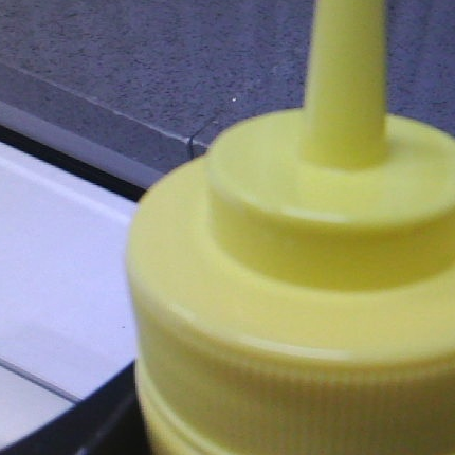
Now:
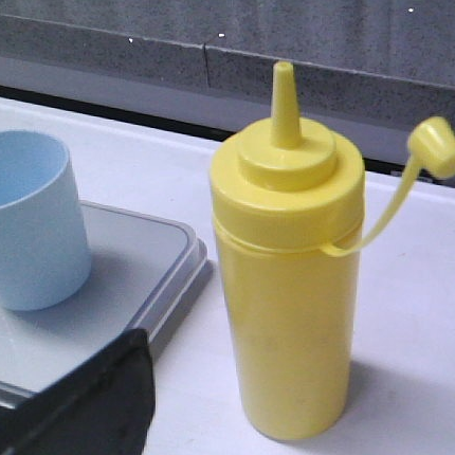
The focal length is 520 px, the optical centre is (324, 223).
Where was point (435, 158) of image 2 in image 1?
moved
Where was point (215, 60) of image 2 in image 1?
hidden
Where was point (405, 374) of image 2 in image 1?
out of view
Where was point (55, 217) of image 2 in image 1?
out of view
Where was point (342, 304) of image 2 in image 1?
out of view
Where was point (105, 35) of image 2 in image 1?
[66, 95]
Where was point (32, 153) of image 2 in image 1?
out of view
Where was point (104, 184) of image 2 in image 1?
[40, 288]
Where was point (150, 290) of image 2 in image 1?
out of view
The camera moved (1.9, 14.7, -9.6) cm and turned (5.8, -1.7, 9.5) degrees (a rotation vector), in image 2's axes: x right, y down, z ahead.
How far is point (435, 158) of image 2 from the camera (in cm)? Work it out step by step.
In image 1: it moved, so can't triangulate
Depth ≈ 11.6 cm
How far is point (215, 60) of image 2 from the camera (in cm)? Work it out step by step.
In image 1: hidden, so can't triangulate
Depth ≈ 45.6 cm
